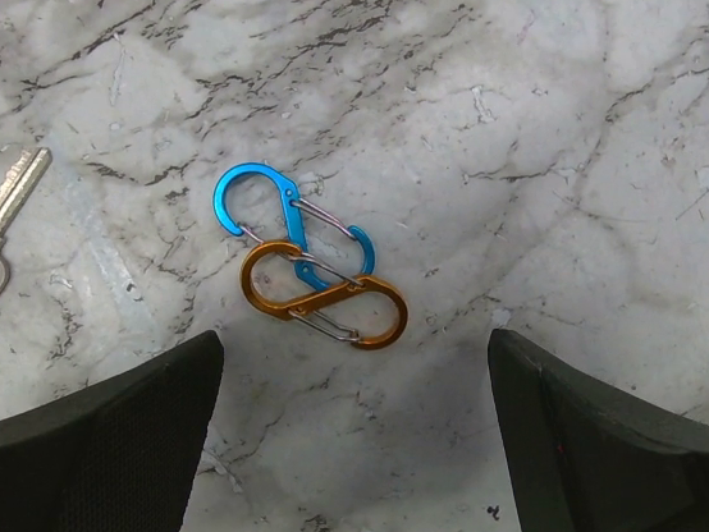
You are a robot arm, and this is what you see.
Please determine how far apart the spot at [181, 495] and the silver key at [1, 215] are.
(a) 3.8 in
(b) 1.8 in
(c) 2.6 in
(a)
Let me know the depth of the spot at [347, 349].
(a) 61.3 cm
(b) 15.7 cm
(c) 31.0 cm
(b)
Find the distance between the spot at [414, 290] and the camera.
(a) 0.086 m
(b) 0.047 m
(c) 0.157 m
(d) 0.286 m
(c)
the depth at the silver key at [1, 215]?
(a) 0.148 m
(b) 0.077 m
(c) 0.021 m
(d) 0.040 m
(a)
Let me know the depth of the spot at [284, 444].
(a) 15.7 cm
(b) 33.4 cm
(a)
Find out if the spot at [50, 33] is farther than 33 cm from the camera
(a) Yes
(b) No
(b)
